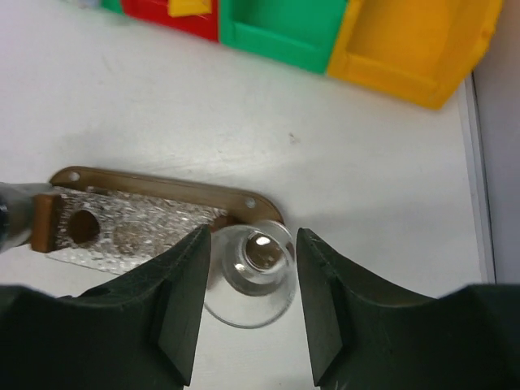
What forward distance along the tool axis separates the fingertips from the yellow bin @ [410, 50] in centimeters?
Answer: 25.7 cm
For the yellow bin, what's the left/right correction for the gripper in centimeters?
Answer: 16.7 cm to the right
